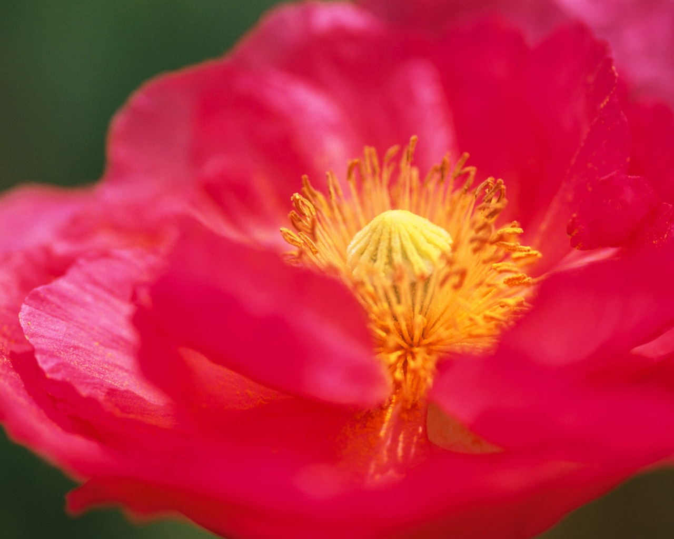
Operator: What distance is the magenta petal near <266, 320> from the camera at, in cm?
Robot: 11.3 centimeters
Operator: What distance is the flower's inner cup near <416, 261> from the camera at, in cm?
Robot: 14.2 centimeters
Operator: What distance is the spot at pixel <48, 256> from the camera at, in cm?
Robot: 15.1 centimeters
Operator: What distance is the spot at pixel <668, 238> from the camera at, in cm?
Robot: 12.8 centimeters
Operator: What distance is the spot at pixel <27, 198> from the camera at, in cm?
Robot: 17.5 centimeters
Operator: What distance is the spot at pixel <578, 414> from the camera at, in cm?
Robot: 10.8 centimeters
